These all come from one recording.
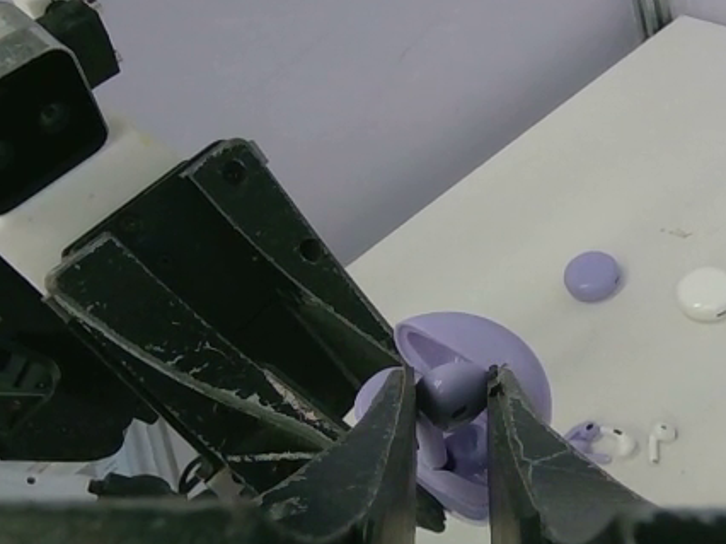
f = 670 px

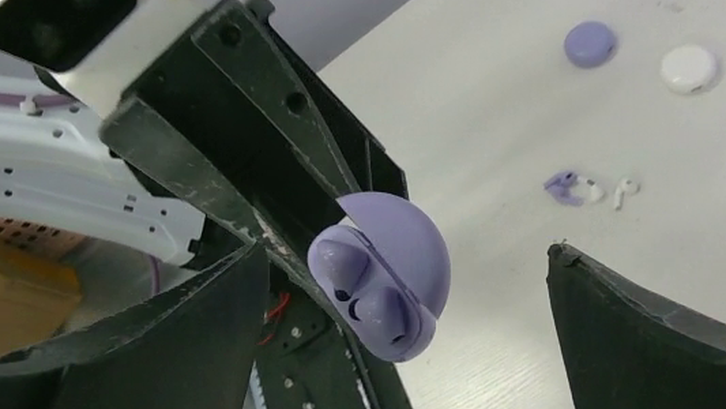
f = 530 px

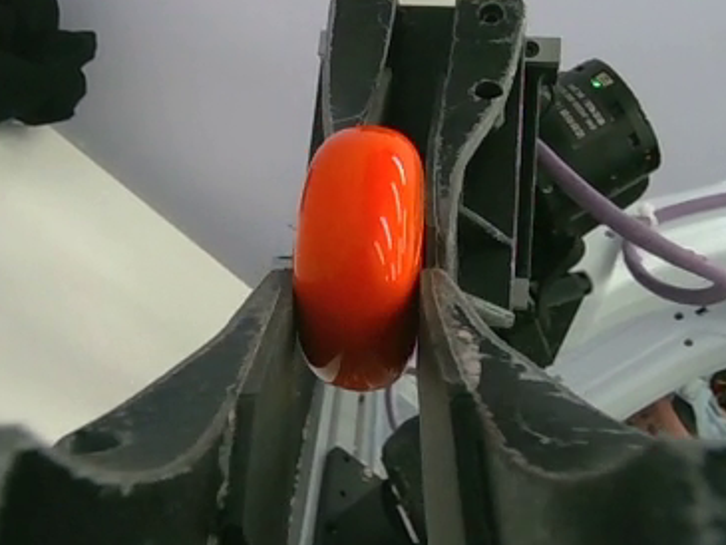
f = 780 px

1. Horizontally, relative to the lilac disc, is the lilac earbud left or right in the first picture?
left
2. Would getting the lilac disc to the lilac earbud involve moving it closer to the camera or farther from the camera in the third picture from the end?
closer
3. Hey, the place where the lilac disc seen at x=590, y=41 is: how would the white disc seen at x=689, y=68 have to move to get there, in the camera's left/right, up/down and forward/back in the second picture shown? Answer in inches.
left by 2.9, up by 1.6 and forward by 2.2
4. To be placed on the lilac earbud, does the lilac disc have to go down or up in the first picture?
down
